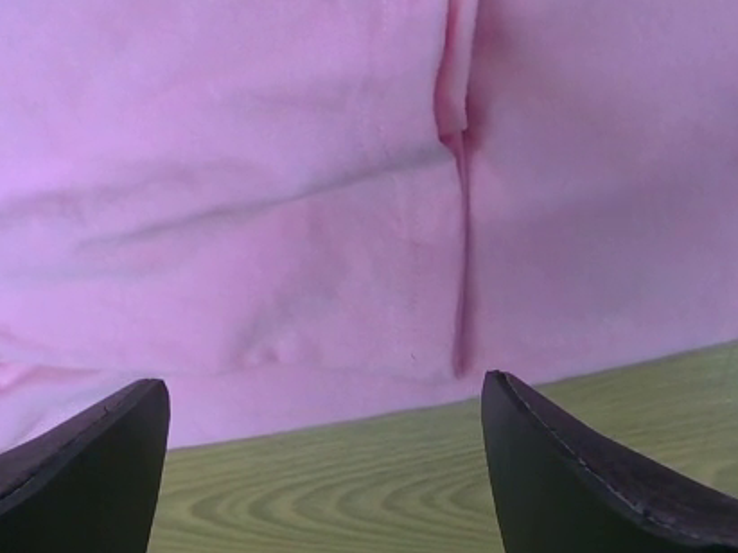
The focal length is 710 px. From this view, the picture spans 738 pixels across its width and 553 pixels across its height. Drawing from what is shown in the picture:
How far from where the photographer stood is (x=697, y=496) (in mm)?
83

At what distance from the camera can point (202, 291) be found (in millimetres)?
248

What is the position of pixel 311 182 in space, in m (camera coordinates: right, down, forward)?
(-0.018, -0.029, 0.217)

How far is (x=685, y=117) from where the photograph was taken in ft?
0.616

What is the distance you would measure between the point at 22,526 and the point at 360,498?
0.641 feet

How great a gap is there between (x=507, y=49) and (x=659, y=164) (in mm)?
52

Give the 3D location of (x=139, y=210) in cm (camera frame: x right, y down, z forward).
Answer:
(-7.8, -2.2, 24.1)

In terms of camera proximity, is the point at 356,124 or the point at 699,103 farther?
the point at 356,124

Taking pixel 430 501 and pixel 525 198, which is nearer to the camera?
pixel 525 198

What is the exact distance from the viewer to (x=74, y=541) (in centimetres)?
9.6

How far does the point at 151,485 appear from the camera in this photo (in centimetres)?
13.3

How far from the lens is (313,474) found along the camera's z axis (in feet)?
0.882

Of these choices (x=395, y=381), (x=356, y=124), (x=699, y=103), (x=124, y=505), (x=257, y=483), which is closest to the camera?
(x=124, y=505)

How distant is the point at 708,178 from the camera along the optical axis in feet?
0.625

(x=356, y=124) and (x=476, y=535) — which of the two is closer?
(x=356, y=124)

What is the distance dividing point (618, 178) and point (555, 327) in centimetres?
4.8

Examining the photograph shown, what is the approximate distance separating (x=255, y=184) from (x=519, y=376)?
10.3cm

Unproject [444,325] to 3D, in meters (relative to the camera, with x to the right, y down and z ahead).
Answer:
(0.024, 0.016, 0.226)

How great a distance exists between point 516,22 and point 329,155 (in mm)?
64

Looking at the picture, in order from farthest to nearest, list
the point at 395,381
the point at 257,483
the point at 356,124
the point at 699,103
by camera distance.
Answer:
the point at 257,483, the point at 395,381, the point at 356,124, the point at 699,103

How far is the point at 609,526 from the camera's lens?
7.8cm

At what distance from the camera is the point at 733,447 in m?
0.212

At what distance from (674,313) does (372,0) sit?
123 millimetres
